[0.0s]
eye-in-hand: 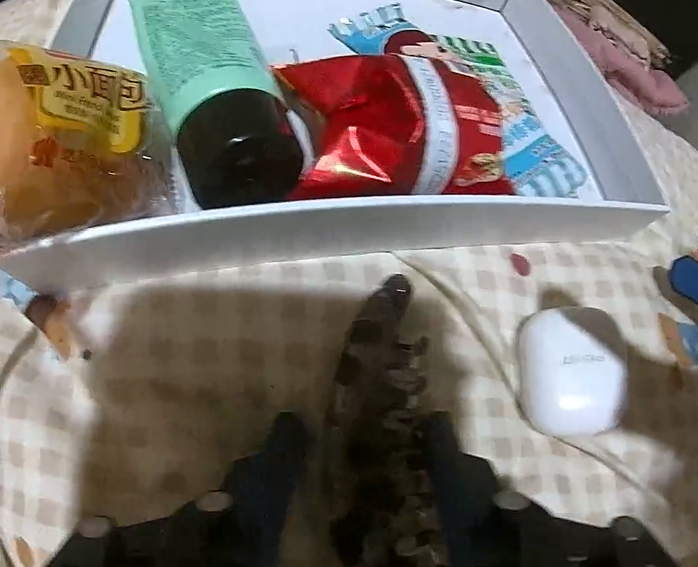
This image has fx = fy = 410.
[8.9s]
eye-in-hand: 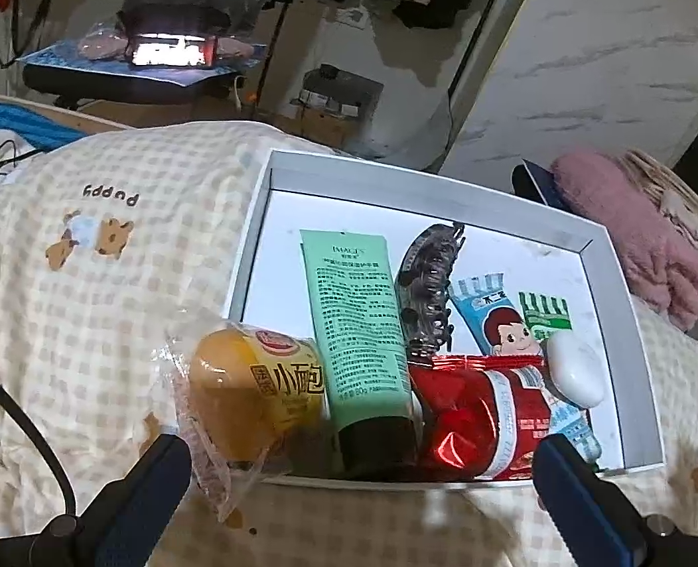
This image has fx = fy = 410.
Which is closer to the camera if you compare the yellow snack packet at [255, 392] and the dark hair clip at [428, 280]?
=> the yellow snack packet
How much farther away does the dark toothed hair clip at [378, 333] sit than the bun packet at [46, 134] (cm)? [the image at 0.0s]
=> 5.2 centimetres
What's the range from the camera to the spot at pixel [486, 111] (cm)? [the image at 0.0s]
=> 11.7 centimetres
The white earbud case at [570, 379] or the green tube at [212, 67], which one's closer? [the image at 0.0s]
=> the green tube
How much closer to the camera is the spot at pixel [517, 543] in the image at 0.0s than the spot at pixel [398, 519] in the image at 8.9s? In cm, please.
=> 11.9 centimetres
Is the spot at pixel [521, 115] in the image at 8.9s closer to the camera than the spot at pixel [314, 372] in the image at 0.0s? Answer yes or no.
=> no
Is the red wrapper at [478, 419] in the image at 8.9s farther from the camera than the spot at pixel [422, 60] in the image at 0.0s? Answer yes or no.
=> yes
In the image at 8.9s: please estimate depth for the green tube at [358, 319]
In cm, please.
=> 19.7 centimetres
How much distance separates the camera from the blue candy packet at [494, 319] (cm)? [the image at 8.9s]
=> 23.8 centimetres
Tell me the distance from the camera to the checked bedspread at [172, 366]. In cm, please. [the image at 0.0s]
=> 11.0 centimetres
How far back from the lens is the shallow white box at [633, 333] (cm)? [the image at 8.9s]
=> 23.6 centimetres
